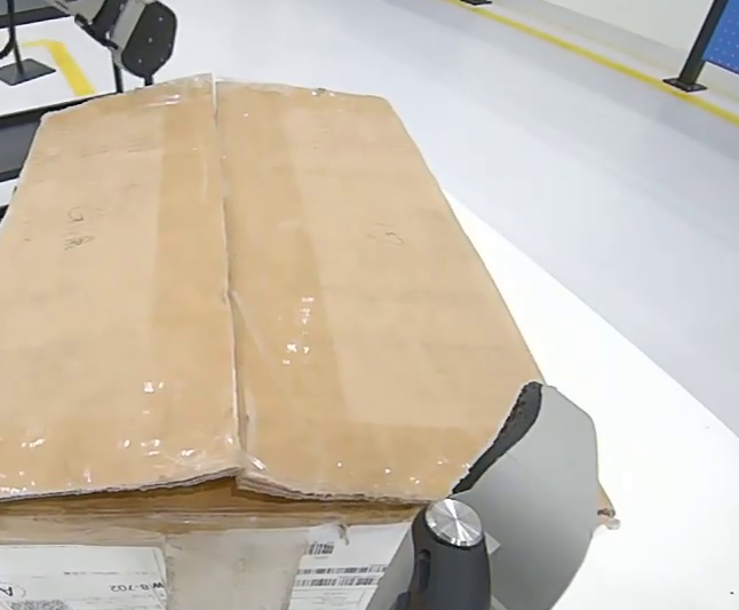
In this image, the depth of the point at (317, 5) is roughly 11 feet.
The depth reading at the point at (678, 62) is 10 feet.
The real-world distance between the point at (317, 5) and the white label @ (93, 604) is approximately 12 feet.
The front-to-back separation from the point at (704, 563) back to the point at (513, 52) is 9 feet.
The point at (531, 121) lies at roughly 8 feet from the camera.
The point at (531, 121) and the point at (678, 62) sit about 3 feet from each other.
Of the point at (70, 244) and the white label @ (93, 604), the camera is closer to the white label @ (93, 604).
